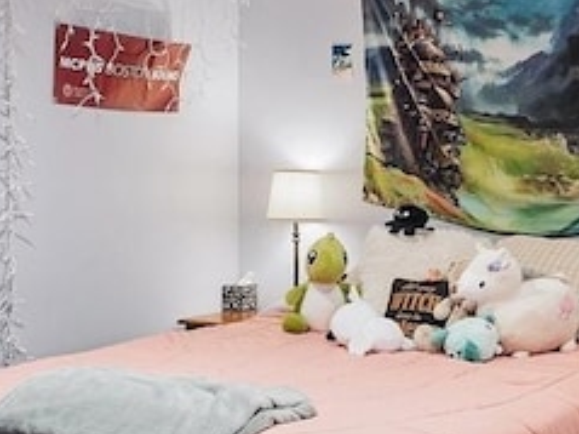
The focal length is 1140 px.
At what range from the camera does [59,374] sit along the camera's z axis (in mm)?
2876

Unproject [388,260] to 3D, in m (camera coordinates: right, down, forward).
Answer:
(0.36, 0.16, 4.09)

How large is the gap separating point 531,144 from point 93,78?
5.48 feet

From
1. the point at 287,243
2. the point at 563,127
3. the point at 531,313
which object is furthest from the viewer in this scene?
the point at 287,243

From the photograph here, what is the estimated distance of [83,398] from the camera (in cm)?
269

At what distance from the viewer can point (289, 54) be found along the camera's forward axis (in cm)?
495

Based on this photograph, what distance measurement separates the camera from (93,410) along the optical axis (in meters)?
2.63

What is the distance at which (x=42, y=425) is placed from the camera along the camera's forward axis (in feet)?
8.71

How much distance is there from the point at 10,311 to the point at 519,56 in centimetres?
205

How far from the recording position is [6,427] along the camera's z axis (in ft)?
8.92

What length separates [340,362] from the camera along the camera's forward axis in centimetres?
349

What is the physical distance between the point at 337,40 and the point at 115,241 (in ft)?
4.02

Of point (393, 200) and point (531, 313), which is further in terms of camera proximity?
point (393, 200)

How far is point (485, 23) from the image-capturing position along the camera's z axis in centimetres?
432

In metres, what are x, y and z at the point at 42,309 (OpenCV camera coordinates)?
(-0.87, 0.33, 4.28)

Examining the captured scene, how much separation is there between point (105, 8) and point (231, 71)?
738 mm

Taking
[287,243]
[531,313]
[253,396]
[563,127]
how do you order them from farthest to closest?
[287,243], [563,127], [531,313], [253,396]

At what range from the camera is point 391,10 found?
15.1 feet

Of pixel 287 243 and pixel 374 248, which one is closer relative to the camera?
pixel 374 248

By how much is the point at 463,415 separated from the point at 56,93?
2.25 metres

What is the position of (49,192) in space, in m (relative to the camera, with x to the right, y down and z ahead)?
(-0.85, -0.09, 4.29)

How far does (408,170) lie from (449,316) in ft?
3.44

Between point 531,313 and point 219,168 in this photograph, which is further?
point 219,168
